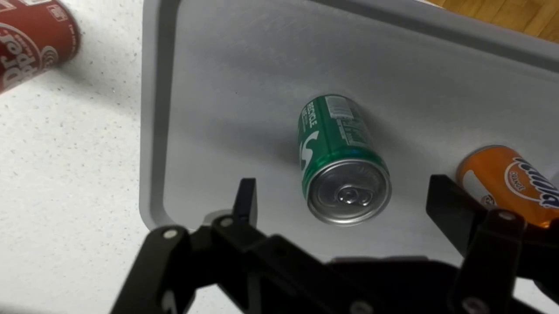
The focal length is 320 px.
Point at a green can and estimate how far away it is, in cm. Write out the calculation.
Position in the image: (346, 179)
Edge pixels: (302, 176), (371, 145)
Size in the image = sqrt((371 - 302)^2 + (176 - 145)^2) = 76 px
Real size: about 4.8 cm
Distance from the camera = focal length * real size / size in the image = 320 * 4.8 / 76 = 20.2 cm
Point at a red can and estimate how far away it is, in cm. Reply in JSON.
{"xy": [39, 35], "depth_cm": 21.4}
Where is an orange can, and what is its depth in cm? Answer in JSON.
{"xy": [498, 177], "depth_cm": 26.9}
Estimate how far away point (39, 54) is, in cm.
21.4
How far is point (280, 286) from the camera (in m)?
0.08
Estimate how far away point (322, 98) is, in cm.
26.5
